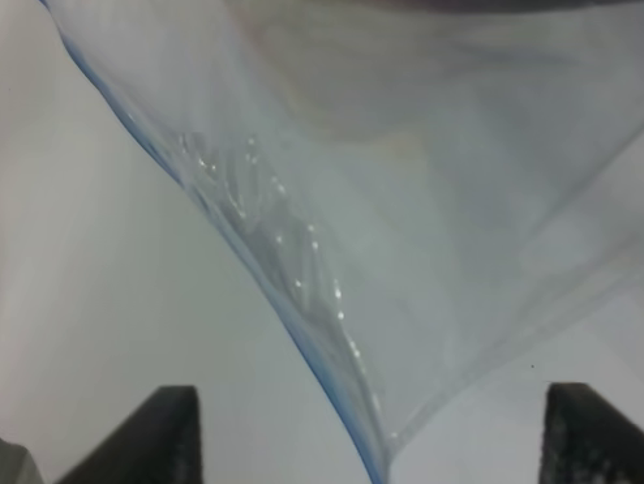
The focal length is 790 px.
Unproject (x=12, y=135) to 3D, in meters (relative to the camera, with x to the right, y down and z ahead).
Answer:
(-0.188, -0.065, 0.494)

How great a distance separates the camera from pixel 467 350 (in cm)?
22.4

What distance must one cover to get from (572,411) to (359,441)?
5.99 inches

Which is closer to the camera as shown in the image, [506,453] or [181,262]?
[506,453]

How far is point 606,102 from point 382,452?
0.120 m

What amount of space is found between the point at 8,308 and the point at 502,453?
1.118 ft

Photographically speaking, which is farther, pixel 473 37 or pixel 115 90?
pixel 115 90

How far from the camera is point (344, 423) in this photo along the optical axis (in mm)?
255

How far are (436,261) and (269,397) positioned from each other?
0.286 feet

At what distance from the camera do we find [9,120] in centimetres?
50.0

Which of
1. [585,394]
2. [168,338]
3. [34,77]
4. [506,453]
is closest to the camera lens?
[585,394]

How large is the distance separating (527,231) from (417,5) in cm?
8.7

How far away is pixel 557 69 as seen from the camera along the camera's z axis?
213mm

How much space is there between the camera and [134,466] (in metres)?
0.093

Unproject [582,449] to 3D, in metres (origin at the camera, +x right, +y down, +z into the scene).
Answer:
(0.033, 0.027, 0.101)

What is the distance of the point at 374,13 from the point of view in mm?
269

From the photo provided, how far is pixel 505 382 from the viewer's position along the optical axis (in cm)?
21.2

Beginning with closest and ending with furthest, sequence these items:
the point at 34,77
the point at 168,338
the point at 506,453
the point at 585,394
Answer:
the point at 585,394
the point at 506,453
the point at 168,338
the point at 34,77

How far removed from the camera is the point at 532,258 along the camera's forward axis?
21.2 centimetres

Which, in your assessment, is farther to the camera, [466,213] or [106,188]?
[106,188]

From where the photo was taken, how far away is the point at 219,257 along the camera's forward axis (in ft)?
1.044

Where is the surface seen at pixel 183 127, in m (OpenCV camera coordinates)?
(-0.060, -0.050, 0.348)

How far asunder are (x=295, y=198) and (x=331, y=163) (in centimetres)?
2.1
